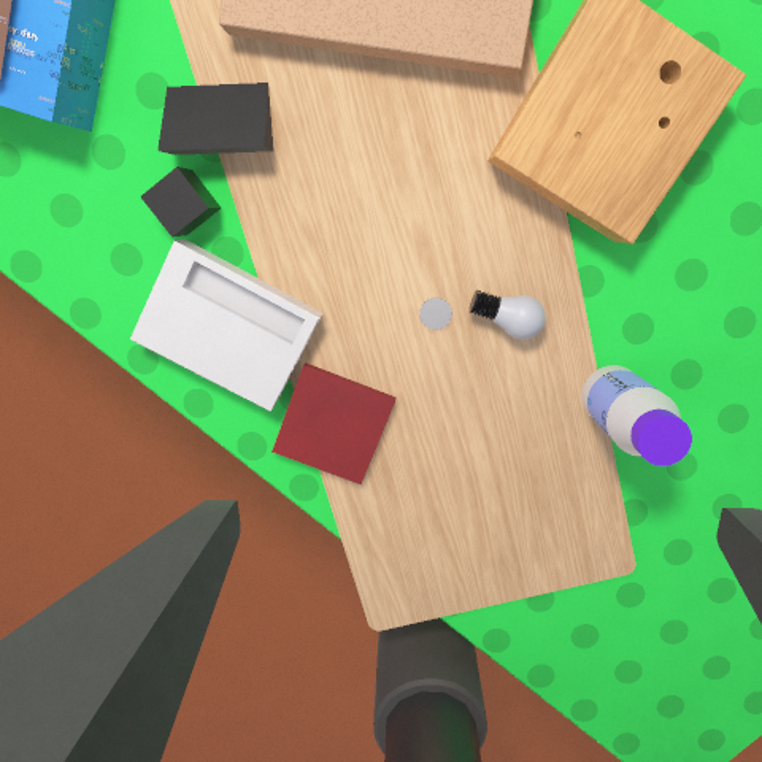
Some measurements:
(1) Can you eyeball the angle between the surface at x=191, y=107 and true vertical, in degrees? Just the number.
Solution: 53
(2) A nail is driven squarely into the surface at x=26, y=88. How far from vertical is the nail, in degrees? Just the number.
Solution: 0
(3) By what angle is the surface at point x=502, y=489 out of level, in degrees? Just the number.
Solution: 0
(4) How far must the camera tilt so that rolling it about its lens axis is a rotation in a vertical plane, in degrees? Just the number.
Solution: 75
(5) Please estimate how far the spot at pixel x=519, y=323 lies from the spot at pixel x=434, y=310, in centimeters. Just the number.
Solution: 6
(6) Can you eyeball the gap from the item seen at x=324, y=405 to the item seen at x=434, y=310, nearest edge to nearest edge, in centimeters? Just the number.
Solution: 5
